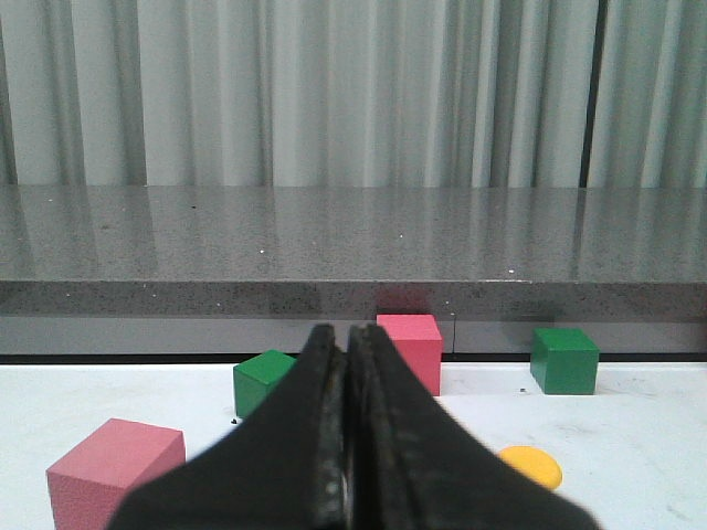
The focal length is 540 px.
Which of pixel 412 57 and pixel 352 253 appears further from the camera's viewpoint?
pixel 412 57

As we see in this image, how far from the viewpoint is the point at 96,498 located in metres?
0.322

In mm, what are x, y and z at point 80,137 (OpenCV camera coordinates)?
(-589, -221, 1173)

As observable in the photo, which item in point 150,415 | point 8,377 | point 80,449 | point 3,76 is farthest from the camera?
point 3,76

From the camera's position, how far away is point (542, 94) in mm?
1170

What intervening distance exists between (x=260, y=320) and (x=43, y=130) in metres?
0.856

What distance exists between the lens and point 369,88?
1.138m

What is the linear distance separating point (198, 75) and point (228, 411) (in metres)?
0.849

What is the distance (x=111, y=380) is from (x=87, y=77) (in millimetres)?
787

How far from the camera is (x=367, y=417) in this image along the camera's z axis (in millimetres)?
89

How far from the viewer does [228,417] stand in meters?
0.487

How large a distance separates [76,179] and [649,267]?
1118mm

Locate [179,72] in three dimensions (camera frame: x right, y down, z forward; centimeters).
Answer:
(-36.3, -34.9, 113.2)

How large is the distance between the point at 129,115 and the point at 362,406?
1.217 metres

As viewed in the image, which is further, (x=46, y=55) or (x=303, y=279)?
(x=46, y=55)

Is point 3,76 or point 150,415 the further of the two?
point 3,76

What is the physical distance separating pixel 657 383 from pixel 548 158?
2.397 feet

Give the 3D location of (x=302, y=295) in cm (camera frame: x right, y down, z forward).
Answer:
(-5.5, 5.8, 57.2)

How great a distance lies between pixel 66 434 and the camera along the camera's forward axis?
0.465 m

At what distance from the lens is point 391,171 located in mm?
1212

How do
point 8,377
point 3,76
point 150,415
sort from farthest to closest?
point 3,76 > point 8,377 > point 150,415

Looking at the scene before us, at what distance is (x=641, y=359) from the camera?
0.595 metres

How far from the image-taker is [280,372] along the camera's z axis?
468 millimetres
